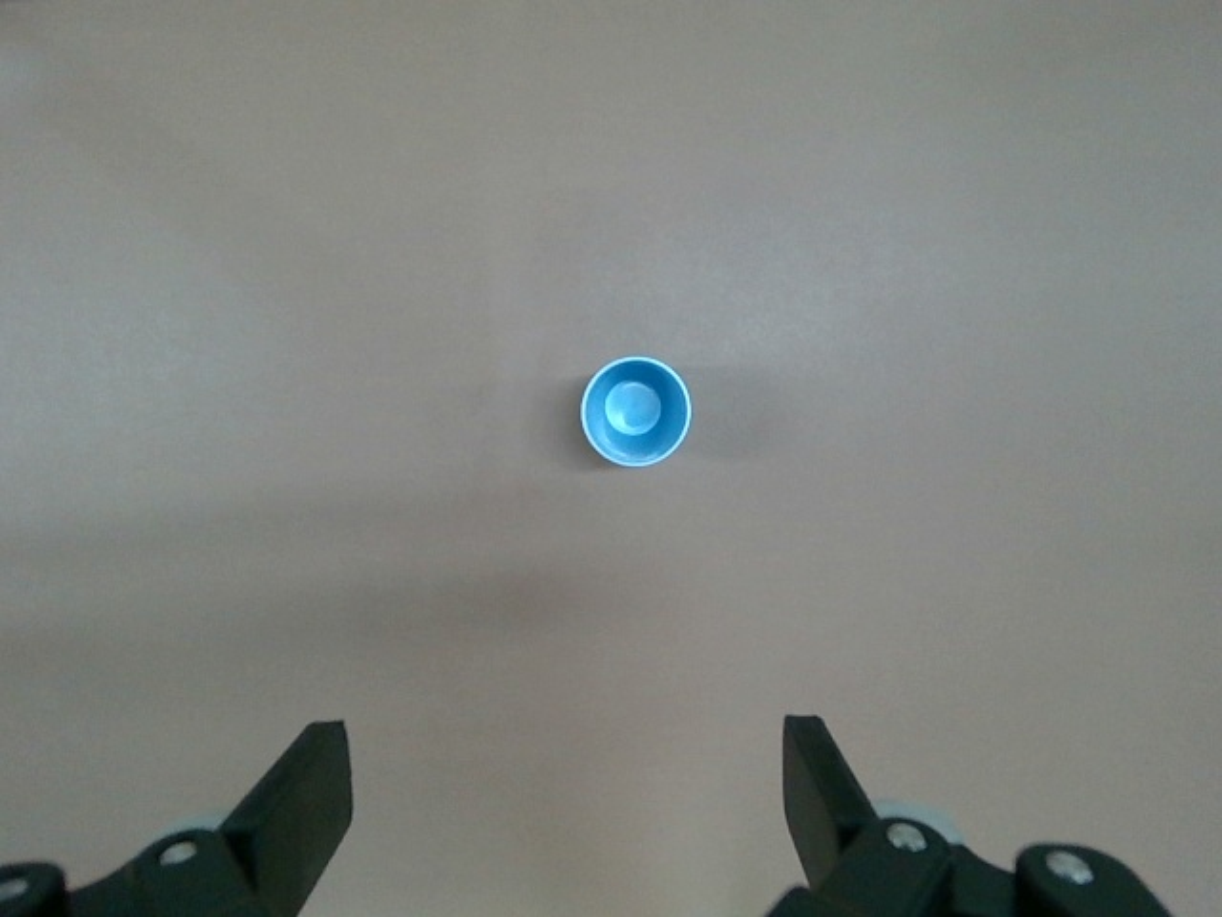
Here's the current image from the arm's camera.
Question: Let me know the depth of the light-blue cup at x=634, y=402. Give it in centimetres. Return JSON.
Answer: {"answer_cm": 62}

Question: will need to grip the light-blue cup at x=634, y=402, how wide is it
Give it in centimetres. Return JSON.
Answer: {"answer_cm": 9}

